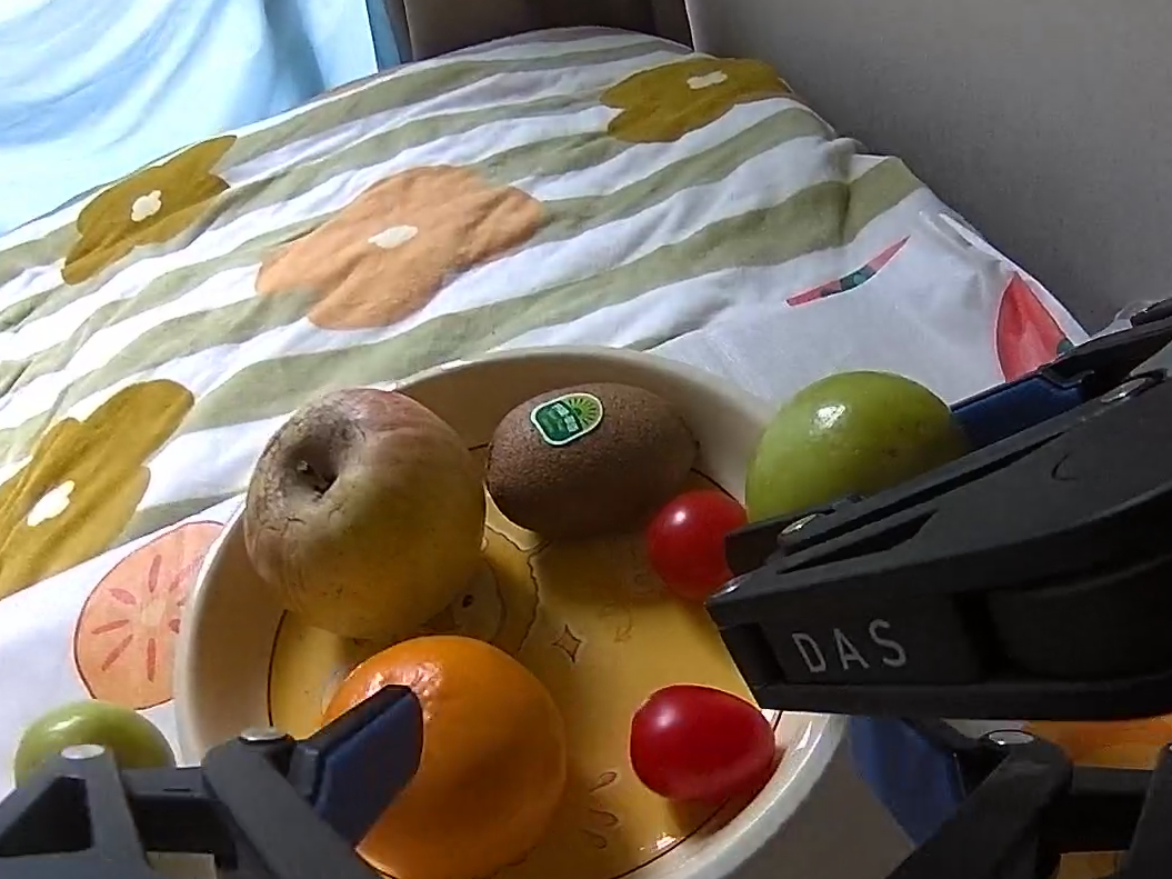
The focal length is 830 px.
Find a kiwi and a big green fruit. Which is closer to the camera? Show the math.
Kiwi: at (589, 446), depth: about 24.4 cm
Big green fruit: at (851, 439), depth: about 17.0 cm
Comparison: 17.0 < 24.4
Closer: big green fruit
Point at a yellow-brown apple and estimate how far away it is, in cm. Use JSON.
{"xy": [367, 512], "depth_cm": 20.7}
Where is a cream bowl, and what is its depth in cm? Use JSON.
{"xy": [204, 616], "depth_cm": 22.9}
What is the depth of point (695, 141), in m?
0.800
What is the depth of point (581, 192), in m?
0.788
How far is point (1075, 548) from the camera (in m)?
0.061
